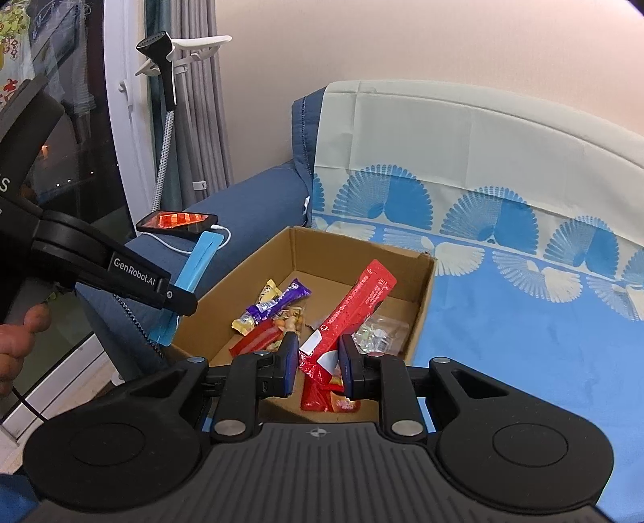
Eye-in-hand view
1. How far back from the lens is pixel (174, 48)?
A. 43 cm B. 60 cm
B. 60 cm
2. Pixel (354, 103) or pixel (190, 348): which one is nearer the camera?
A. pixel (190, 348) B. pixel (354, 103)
A. pixel (190, 348)
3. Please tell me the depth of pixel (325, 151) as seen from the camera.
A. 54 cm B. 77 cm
B. 77 cm
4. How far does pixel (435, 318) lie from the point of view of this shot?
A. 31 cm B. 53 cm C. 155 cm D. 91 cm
B. 53 cm
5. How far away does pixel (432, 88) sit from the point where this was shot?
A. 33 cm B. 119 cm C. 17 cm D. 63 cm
D. 63 cm
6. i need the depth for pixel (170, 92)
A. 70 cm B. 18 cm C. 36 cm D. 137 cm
A. 70 cm
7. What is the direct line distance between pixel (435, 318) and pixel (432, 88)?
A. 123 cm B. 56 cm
B. 56 cm
